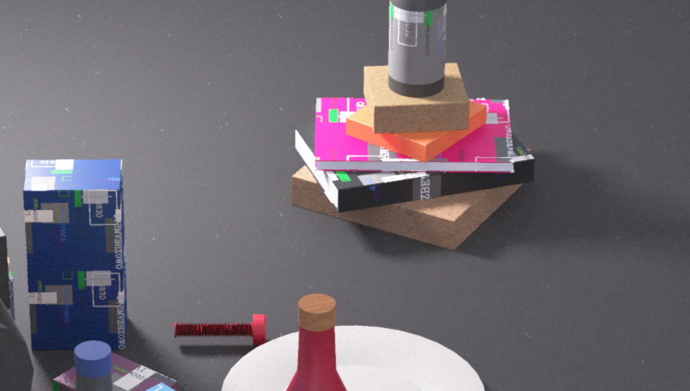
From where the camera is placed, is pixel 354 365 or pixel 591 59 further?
pixel 591 59

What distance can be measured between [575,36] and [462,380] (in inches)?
31.10

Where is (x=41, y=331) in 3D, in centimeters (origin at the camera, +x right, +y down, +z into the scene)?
(-29.3, 13.2, 276.3)

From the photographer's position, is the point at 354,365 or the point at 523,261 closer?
the point at 354,365

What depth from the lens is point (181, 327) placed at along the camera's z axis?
2.778 m

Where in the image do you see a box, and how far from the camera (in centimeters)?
(416, 110), 295.7 centimeters

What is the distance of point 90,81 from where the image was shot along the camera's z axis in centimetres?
327.8

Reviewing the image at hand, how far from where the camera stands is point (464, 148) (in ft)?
9.791

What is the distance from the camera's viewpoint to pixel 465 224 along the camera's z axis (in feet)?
9.704

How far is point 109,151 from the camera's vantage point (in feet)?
10.267

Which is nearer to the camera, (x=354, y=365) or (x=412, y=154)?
(x=354, y=365)

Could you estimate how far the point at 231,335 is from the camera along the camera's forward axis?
2.779m

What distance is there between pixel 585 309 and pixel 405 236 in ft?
0.743

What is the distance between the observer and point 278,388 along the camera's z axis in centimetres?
270.9

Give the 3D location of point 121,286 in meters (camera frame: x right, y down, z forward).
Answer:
(-0.214, 0.087, 2.741)

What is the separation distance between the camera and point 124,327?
9.094 feet

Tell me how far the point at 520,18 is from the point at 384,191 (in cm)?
55.3

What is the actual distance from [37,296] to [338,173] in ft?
1.246
